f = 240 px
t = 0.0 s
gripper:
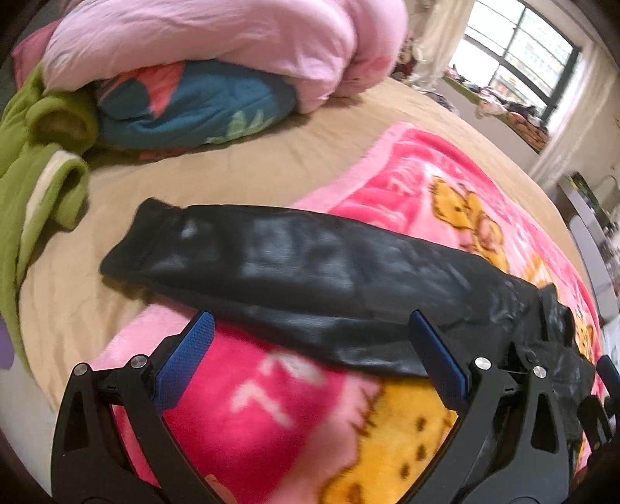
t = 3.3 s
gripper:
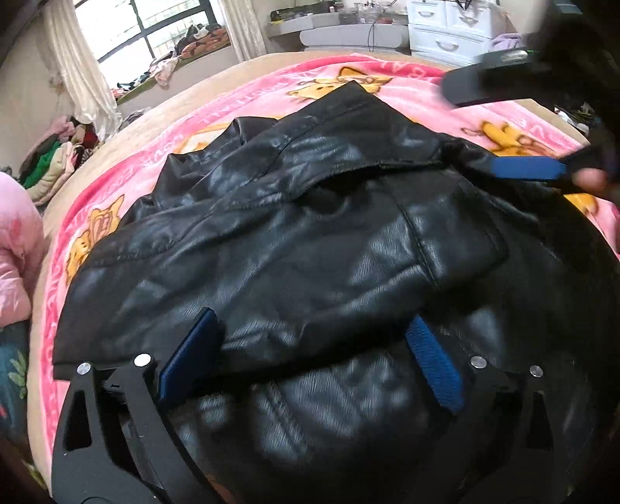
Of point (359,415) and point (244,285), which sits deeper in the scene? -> point (244,285)
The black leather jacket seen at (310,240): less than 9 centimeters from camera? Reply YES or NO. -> NO
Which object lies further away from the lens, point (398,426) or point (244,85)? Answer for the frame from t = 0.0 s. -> point (244,85)
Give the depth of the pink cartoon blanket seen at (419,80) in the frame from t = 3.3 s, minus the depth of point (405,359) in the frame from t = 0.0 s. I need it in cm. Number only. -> 17.9
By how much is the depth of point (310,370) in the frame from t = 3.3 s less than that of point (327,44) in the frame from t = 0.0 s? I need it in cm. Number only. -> 15.5
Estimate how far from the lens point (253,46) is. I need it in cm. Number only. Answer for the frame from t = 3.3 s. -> 184.1
